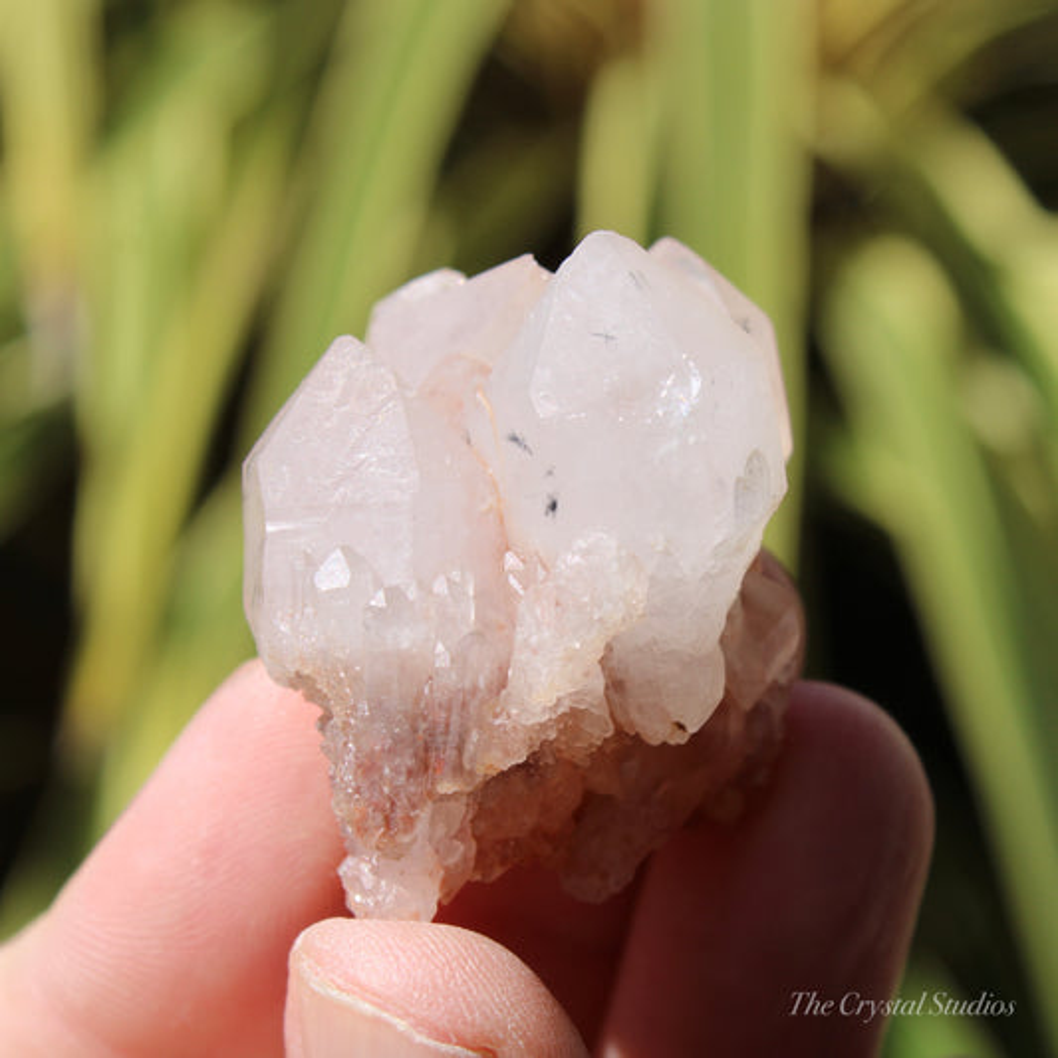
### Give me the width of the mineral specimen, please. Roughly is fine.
4 centimetres.

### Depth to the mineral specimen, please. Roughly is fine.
13 centimetres.

